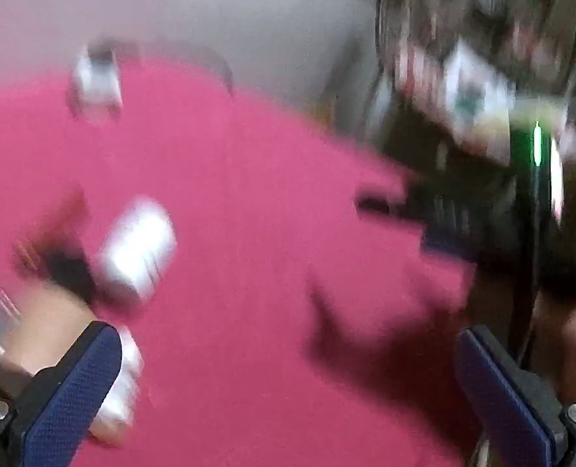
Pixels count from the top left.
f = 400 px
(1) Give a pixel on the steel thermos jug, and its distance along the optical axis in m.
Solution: There isn't a steel thermos jug in this view.
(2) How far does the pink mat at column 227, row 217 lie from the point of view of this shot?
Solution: The pink mat at column 227, row 217 sits about 0.352 metres away.
